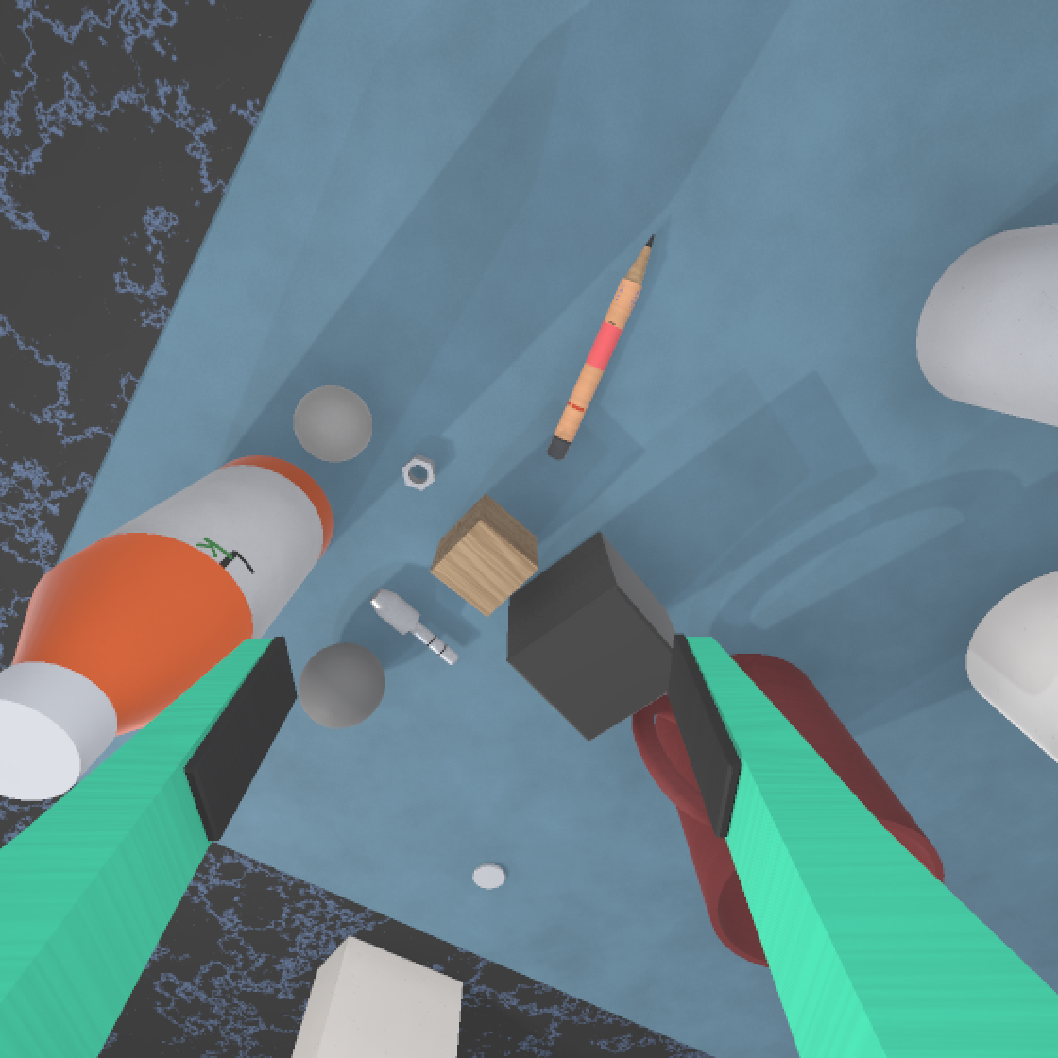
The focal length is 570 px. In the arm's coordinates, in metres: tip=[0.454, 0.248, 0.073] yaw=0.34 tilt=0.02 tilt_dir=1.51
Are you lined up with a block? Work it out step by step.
Block: at (486, 556)
Going straight down, the gripper lands at: (501, 471)
Gap right in the image: about -0.005 m
Gap up in the image: about -0.026 m
Image right, in the arm's axes = (cos(yaw), sin(yaw)) = (cos(0.34), sin(0.34)) = (0.943, 0.333)
Image up, in the arm's axes = (-sin(yaw), cos(yaw)) = (-0.333, 0.943)
Move = gap right * image right + gap up * image up = -0.005 * (0.943, 0.333) + (-0.026) * (-0.333, 0.943) = (0.004, -0.026) m
New position = tip + move = (0.454, 0.248) + (0.004, -0.026) = (0.458, 0.222) m
Distance to move = sqrt(0.004^2 + (-0.026)^2) = 0.026 m
Lined up (within 0.02 m)? 0.026 >= 0.02, so no
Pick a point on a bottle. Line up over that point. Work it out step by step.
Bottle: at (152, 614)
Going straight down, the gripper lands at: (501, 471)
Gap right in the image: about -0.090 m
Gap up in the image: about -0.005 m
Image right, in the arm's axes = (cos(yaw), sin(yaw)) = (cos(0.34), sin(0.34)) = (0.943, 0.333)
Image up, in the arm's axes = (-sin(yaw), cos(yaw)) = (-0.333, 0.943)
Move = gap right * image right + gap up * image up = -0.090 * (0.943, 0.333) + (-0.005) * (-0.333, 0.943) = (-0.083, -0.035) m
New position = tip + move = (0.454, 0.248) + (-0.083, -0.035) = (0.371, 0.213) m
Distance to move = sqrt((-0.083)^2 + (-0.035)^2) = 0.090 m
Lined up before moving (within 0.02 m)? 0.090 >= 0.02, so no
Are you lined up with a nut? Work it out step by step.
Nut: at (412, 478)
Going straight down, the gripper lands at: (501, 471)
Gap right in the image: about -0.039 m
Gap up in the image: about -0.002 m
Image right, in the arm's axes = (cos(yaw), sin(yaw)) = (cos(0.34), sin(0.34)) = (0.943, 0.333)
Image up, in the arm's axes = (-sin(yaw), cos(yaw)) = (-0.333, 0.943)
Move = gap right * image right + gap up * image up = -0.039 * (0.943, 0.333) + (-0.002) * (-0.333, 0.943) = (-0.036, -0.015) m
New position = tip + move = (0.454, 0.248) + (-0.036, -0.015) = (0.418, 0.233) m
Distance to move = sqrt((-0.036)^2 + (-0.015)^2) = 0.039 m
Lined up (within 0.02 m)? 0.039 >= 0.02, so no
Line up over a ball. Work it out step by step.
Ball: at (333, 424)
Going straight down, the gripper lands at: (501, 471)
Gap right in the image: about -0.062 m
Gap up in the image: about 0.028 m
Image right, in the arm's axes = (cos(yaw), sin(yaw)) = (cos(0.34), sin(0.34)) = (0.943, 0.333)
Image up, in the arm's axes = (-sin(yaw), cos(yaw)) = (-0.333, 0.943)
Move = gap right * image right + gap up * image up = -0.062 * (0.943, 0.333) + 0.028 * (-0.333, 0.943) = (-0.068, 0.006) m
New position = tip + move = (0.454, 0.248) + (-0.068, 0.006) = (0.386, 0.254) m
Distance to move = sqrt((-0.068)^2 + 0.006^2) = 0.068 m
Lined up before moving (within 0.02 m)? 0.068 >= 0.02, so no
